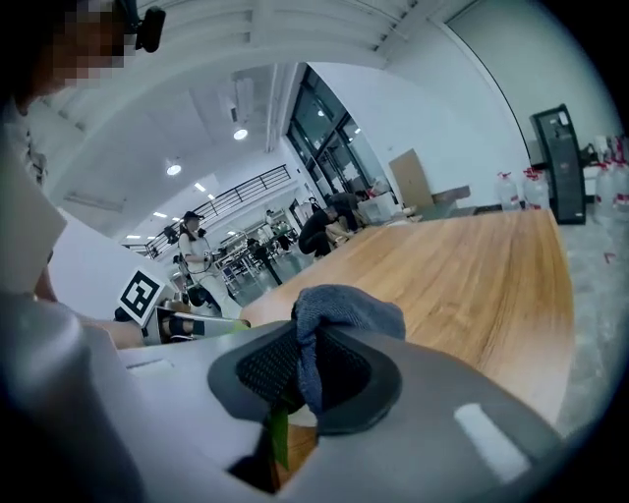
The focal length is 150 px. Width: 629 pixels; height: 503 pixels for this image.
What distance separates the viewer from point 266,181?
247.66 inches

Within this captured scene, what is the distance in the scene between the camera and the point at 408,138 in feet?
6.24

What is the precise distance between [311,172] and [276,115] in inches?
102.12

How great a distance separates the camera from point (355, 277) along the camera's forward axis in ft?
1.75

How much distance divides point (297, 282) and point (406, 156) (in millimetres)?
2841

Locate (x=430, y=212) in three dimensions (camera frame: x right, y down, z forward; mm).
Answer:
(1785, -526, 1849)

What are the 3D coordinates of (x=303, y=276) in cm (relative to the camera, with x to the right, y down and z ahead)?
(-4.9, 16.5, 83.8)

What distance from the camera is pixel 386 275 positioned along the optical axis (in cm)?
43.5

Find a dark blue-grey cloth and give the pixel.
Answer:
[344,309]

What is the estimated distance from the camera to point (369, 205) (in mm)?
2985

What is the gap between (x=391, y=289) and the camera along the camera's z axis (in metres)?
0.37

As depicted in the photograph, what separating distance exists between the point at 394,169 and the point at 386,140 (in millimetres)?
566

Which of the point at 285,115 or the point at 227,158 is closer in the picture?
the point at 285,115

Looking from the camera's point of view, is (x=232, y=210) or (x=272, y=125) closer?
(x=272, y=125)

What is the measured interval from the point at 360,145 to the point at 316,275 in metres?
3.82

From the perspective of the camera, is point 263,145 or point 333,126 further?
point 263,145

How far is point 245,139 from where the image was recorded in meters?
5.20

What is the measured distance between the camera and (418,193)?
7.439 feet
